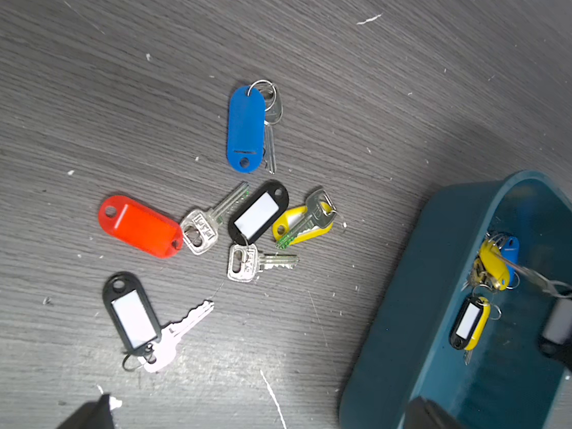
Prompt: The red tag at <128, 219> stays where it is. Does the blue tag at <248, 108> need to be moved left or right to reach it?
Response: Left

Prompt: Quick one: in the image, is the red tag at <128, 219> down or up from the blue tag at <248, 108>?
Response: Down

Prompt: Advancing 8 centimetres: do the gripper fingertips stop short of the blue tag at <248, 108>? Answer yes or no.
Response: Yes

